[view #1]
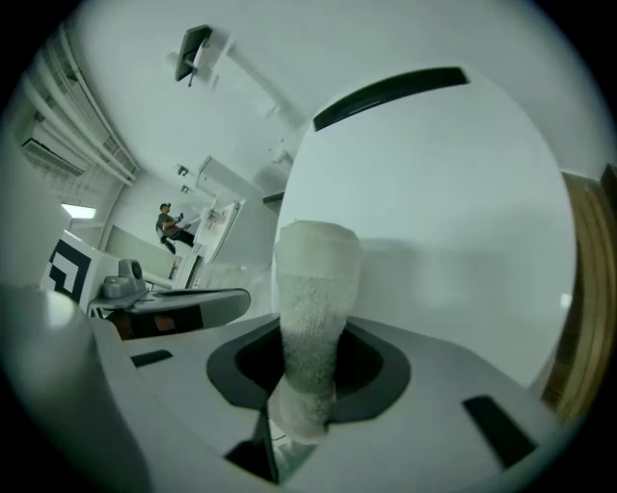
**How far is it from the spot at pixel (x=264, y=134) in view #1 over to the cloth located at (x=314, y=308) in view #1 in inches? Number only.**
36.4

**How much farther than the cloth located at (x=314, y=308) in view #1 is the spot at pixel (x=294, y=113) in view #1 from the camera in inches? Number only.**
17.4

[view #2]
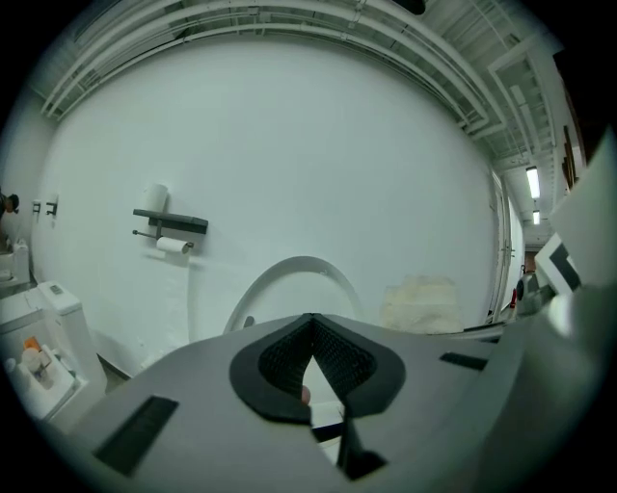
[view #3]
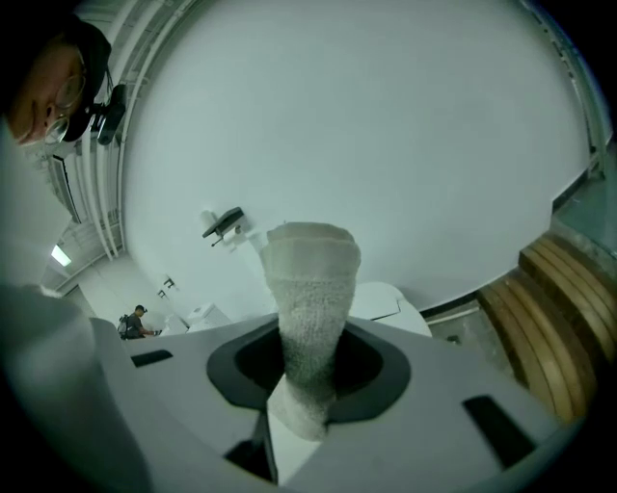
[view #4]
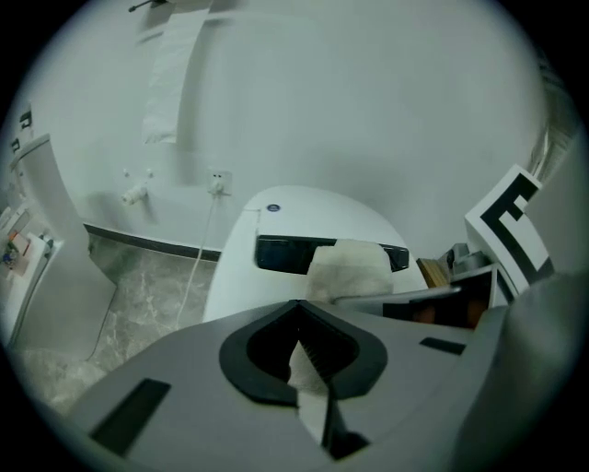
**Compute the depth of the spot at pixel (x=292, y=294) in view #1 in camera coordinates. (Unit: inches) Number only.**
2.9

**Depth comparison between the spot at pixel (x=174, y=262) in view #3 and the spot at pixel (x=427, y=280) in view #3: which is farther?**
spot at pixel (x=174, y=262) in view #3

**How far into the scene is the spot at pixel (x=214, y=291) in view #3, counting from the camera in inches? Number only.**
46.6

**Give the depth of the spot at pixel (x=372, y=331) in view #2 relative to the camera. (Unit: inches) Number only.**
3.1

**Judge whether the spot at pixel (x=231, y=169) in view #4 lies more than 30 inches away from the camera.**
No.

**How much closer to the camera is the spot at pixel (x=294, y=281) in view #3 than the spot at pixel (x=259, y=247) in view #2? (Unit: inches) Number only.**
16.1

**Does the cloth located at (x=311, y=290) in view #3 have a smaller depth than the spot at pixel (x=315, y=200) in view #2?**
Yes.

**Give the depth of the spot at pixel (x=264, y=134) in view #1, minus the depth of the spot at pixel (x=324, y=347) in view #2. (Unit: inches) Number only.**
23.4

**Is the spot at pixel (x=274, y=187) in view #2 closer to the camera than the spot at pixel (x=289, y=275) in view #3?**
No.

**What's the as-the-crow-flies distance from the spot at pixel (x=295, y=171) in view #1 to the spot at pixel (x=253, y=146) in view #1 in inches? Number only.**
30.9

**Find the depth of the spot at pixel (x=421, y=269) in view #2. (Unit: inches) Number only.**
24.1

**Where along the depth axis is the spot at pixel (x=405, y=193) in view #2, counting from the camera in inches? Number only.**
23.5

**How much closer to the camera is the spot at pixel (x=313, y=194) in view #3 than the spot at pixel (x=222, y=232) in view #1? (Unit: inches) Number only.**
9.5

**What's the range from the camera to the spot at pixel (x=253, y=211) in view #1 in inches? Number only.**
35.7

